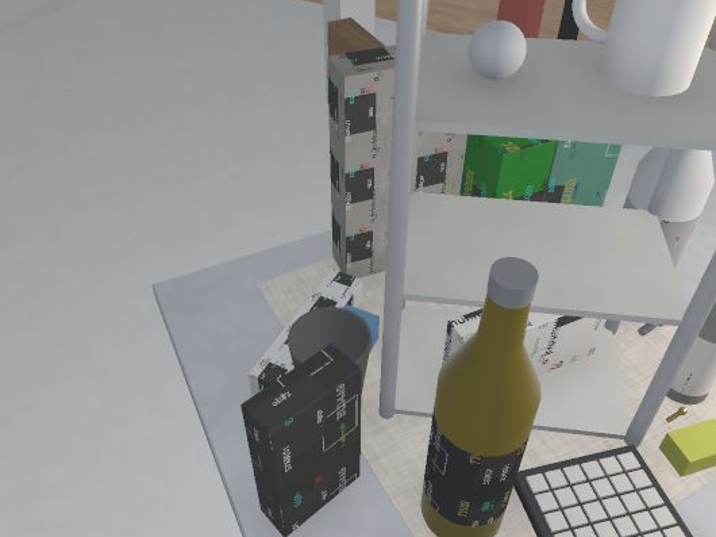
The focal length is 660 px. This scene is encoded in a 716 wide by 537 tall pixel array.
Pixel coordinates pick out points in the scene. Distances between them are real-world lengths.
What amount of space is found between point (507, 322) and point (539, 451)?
294 mm

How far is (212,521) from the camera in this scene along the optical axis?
57.98 inches

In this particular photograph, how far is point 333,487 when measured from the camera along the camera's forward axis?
2.016 feet

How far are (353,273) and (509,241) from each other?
0.851 feet

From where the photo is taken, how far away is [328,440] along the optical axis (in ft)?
1.831

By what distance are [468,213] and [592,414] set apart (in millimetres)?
247

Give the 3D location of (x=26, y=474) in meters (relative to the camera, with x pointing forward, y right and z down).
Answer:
(1.552, -0.783, 0.485)

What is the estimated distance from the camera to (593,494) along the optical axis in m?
0.615

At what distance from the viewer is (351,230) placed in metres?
0.788

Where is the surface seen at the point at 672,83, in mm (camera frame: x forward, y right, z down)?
(480, 228, -134)

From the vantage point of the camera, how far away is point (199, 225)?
7.323ft

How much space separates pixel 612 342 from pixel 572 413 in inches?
4.65

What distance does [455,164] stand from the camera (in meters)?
0.780

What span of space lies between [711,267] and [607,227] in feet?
0.464

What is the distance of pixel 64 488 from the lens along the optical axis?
152.6cm

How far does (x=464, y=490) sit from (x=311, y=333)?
8.54 inches

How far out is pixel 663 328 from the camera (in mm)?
788

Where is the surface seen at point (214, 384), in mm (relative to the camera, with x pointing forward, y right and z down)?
(724, -158, 128)
